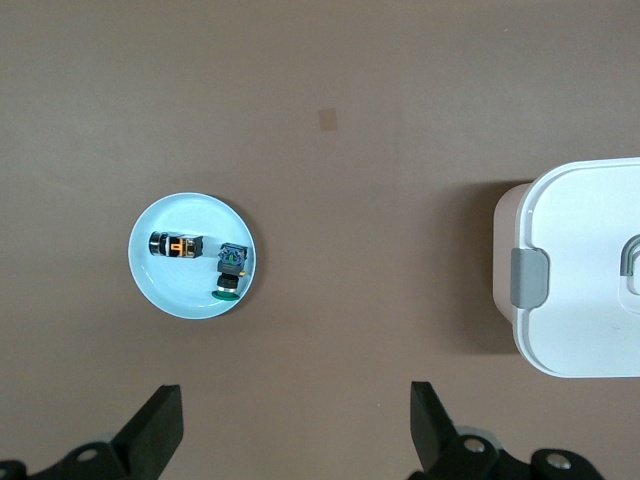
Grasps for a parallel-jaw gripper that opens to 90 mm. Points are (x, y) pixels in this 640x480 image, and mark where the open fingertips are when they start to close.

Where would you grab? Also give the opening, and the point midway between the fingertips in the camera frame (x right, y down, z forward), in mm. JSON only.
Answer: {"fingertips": [[215, 258], [251, 296]], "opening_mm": 75, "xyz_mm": [-131, 48, 567]}

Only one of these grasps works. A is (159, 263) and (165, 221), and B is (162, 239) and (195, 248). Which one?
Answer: A

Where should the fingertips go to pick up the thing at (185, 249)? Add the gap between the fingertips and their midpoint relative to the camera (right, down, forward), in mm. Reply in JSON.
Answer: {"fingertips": [[178, 260], [179, 226]], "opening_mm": 50, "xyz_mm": [-209, -1, 562]}

